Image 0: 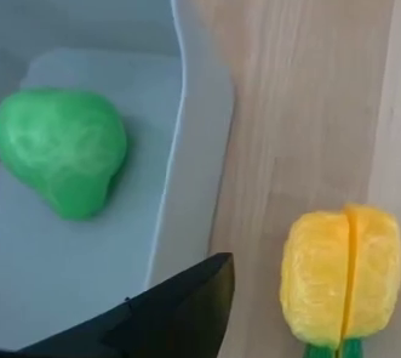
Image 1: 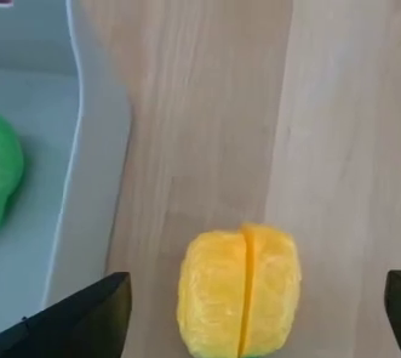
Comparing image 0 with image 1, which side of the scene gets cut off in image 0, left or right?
right
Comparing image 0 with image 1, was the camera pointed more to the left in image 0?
yes
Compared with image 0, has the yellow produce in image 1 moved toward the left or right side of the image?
left
